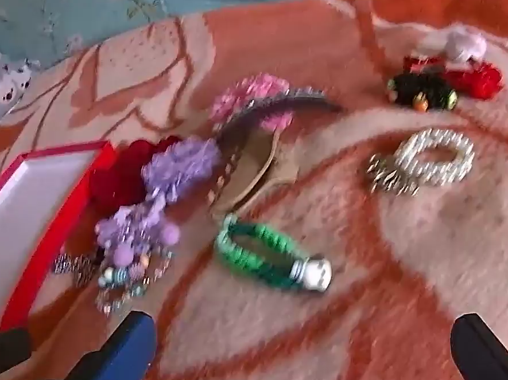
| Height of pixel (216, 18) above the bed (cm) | 8.3 |
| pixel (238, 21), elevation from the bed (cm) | 7.0 |
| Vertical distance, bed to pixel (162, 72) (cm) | 2.1 |
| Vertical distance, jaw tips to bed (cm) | 6.8 |
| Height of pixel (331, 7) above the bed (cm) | 7.2 |
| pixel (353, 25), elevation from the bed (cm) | 4.3 |
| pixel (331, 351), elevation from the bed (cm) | 0.0 |
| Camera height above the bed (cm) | 18.1 |
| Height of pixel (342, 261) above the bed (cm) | 0.0 |
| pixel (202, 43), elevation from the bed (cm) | 5.2 |
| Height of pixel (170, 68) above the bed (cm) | 2.4 |
